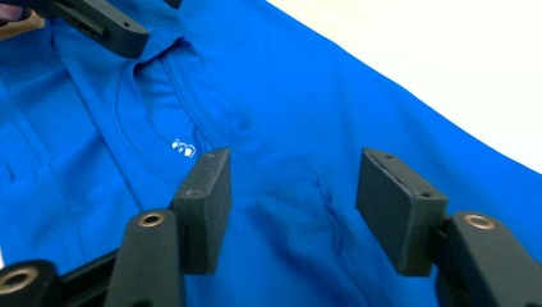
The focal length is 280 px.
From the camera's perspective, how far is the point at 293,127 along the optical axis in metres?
0.155

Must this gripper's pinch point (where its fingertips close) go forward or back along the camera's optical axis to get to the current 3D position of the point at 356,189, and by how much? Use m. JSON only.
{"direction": "forward", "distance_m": 0.021}

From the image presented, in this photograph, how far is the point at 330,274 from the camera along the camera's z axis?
0.113 metres

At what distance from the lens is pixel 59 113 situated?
16.4 cm

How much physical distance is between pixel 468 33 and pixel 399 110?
10.4 cm

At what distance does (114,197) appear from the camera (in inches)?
5.23

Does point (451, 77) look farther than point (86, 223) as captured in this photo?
Yes

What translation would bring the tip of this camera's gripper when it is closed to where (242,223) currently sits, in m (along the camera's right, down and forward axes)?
(-0.021, 0.025, 0.012)

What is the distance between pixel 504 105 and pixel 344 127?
0.321 feet

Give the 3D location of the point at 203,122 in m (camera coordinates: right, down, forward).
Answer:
(-0.038, -0.017, 0.157)

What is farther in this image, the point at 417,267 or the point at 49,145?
the point at 49,145

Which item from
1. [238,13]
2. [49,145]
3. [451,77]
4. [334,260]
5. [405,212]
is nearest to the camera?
[405,212]

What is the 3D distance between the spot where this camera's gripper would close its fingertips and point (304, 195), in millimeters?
25

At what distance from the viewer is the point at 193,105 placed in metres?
0.164

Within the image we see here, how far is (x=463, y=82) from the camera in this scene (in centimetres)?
17.4

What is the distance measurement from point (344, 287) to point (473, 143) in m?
0.102

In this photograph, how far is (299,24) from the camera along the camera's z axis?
21.0cm

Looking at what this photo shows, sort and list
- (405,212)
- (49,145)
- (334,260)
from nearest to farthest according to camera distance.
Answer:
(405,212) < (334,260) < (49,145)

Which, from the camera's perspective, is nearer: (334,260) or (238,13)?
(334,260)

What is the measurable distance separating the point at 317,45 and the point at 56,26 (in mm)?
193

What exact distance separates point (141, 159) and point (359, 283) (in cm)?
11.8

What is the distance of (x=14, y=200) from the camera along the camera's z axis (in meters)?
0.130

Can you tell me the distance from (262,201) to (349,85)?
9.3 cm

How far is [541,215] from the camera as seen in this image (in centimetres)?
12.2

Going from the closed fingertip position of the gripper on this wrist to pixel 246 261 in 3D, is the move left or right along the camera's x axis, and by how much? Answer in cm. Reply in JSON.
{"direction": "left", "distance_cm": 1.9}

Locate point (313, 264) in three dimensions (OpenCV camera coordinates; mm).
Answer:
(18, 46, 115)

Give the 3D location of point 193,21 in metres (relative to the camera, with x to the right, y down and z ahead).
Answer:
(-0.060, -0.104, 0.217)
